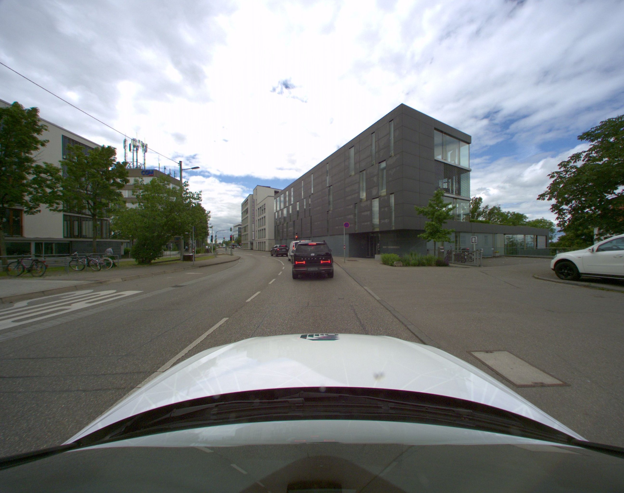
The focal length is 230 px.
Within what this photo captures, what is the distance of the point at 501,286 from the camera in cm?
798

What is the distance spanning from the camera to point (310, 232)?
36677 mm

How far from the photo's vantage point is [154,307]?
616 centimetres

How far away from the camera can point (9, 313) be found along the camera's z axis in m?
5.79

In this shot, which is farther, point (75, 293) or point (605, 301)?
point (75, 293)

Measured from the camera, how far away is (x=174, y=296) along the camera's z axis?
768cm

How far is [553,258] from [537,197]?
18.5 ft

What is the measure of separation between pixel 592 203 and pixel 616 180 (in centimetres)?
108

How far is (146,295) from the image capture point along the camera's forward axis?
8111 millimetres

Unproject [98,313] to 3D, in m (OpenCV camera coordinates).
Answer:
(-5.38, 1.66, 5.78)

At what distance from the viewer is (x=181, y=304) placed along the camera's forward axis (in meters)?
6.40

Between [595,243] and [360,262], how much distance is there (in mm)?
12148

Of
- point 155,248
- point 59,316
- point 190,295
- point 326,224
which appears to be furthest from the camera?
point 326,224

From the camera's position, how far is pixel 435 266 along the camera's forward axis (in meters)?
15.8

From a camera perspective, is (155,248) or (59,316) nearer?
(59,316)

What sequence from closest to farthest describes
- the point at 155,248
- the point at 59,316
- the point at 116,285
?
the point at 59,316 → the point at 116,285 → the point at 155,248

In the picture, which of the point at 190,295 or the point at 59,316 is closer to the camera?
the point at 59,316

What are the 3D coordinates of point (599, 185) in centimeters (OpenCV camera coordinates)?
(1198, -249, 987)

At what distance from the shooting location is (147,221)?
14.6 meters

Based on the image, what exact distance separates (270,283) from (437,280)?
6.60 metres

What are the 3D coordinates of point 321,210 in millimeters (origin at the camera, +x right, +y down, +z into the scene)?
(679, -4778, 33236)

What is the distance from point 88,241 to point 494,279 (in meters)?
35.6

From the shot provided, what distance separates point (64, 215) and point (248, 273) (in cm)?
2484
